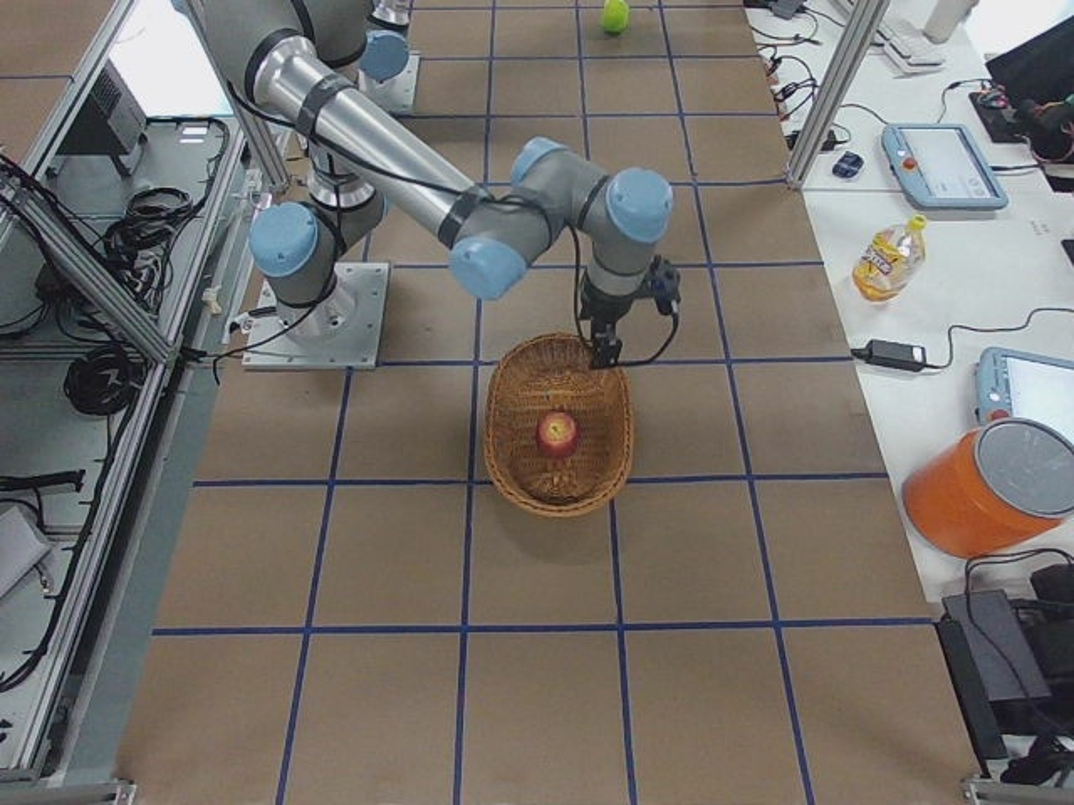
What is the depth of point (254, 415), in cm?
112.8
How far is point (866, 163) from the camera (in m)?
1.558
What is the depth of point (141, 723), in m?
0.885
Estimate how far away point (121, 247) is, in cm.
215.7
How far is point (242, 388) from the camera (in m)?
1.155
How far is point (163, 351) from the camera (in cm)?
195.3
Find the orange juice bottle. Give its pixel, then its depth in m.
(893, 255), 1.250 m
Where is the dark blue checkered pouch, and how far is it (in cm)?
(846, 166), 153.3 cm
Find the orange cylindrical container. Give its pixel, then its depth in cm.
(1009, 480), 91.9 cm
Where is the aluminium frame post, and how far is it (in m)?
(851, 49), 1.130 m
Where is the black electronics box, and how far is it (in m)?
(1011, 659), 0.905 m
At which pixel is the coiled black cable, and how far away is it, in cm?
(103, 379), 200.0 cm
